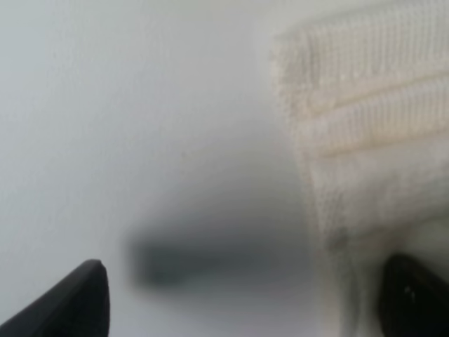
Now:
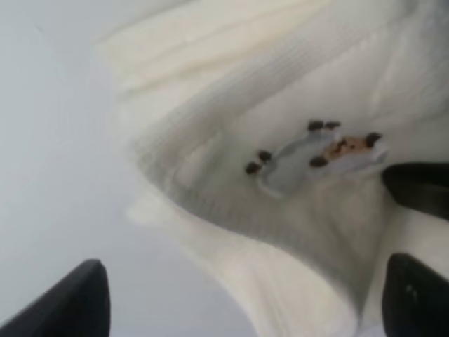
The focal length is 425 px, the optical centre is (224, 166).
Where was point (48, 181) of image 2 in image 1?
[45, 134]
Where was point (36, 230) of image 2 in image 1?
[10, 216]
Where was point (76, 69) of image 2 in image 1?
out of view
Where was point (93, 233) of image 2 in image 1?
[109, 244]
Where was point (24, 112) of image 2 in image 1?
out of view
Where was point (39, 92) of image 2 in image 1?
out of view
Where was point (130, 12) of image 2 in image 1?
out of view
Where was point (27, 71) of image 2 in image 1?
out of view
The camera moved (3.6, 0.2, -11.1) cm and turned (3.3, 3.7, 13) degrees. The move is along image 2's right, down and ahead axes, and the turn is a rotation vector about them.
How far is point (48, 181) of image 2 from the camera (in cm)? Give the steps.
In image 1: (45, 134)
Lens distortion: small
Without the rotation = (45, 134) rotated by (-3.3, -3.7, -13) degrees = (12, 203)
Shift in x = 12 - 48 = -36 px
Pixels from centre = 12 - 224 = -212 px
Depth = (focal length * move right - pixels from centre * move ahead) / shift = (425 * 3.6 - (-212) * (-11.1)) / (-36) = (1530 - 2353.2) / (-36) = -823.2 / (-36) = 22.9 cm
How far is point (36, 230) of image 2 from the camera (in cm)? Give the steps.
In image 1: (10, 216)
Lens distortion: small
Without the rotation = (10, 216) rotated by (-3.3, -3.7, -13) degrees = (-8, 295)
Shift in y = 295 - 230 = 65 px
Pixels from centre = 295 - 166 = 129 px
Depth = (focal length * move down - pixels from centre * move ahead) / shift = (425 * 0.2 - 129 * (-11.1)) / 65 = (85 - (-1431.9)) / 65 = 1516.9 / 65 = 23.3 cm
